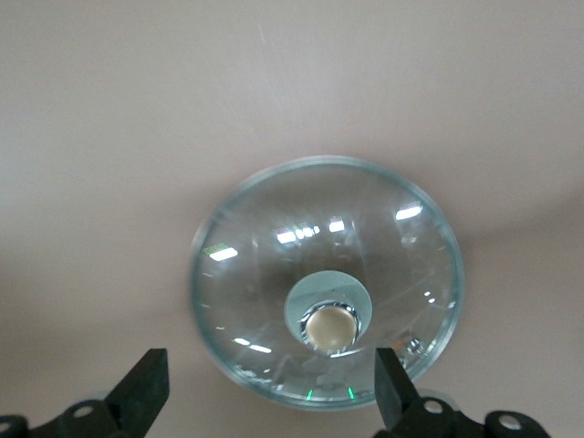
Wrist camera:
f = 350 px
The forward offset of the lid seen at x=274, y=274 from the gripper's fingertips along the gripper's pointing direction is 0.149 meters.
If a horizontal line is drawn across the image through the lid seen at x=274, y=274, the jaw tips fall below it.
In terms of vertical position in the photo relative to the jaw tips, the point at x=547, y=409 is further down.
